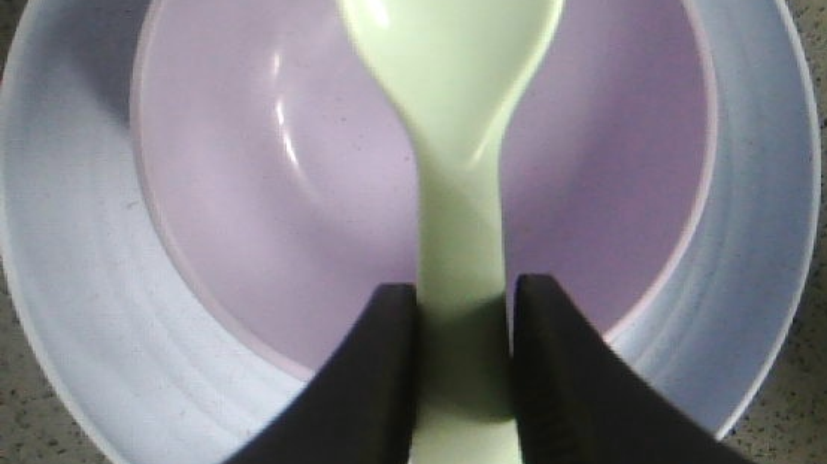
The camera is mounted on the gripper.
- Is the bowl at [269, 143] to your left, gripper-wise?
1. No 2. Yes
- 2.
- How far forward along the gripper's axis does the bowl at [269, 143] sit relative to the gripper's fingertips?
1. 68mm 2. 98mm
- 2.
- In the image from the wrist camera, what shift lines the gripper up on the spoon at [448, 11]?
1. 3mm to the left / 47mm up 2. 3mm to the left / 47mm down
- 1.
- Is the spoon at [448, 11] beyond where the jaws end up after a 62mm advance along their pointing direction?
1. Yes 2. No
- 2.
